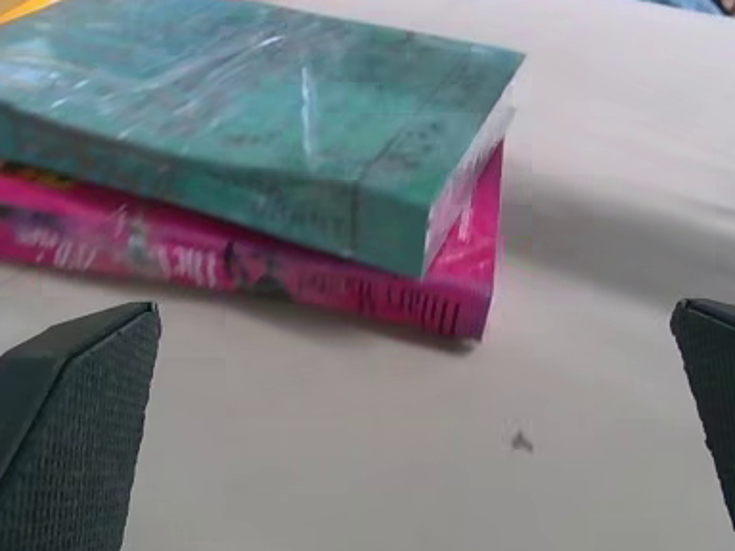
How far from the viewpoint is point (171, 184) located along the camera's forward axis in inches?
10.89

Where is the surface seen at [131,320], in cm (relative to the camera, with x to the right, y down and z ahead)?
(-2.9, 0.6, 9.4)

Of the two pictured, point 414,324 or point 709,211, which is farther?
point 709,211

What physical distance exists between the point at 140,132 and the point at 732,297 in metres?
0.245

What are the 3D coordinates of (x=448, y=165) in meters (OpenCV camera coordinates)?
(0.029, -0.039, 0.268)

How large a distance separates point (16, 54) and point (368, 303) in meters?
0.197

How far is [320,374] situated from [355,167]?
7.3cm

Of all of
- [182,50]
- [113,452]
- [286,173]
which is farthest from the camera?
[182,50]

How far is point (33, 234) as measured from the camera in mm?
284

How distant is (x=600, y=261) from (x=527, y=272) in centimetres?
3.6

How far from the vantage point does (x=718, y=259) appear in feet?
1.106

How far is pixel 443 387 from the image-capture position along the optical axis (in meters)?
0.253

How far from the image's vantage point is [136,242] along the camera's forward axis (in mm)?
278

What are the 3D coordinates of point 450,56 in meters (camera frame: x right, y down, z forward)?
(0.040, -0.105, 0.363)

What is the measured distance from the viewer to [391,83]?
13.02 inches

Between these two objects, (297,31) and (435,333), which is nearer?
(435,333)

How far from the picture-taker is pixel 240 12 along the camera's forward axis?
1.299ft

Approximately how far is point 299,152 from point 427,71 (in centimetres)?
10.0

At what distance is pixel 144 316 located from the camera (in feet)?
0.320

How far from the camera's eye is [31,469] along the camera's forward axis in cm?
6.4

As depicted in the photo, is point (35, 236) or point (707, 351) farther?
point (35, 236)

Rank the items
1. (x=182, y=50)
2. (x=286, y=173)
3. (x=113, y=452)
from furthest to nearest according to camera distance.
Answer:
(x=182, y=50)
(x=286, y=173)
(x=113, y=452)

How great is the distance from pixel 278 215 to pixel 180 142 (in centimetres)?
4.9
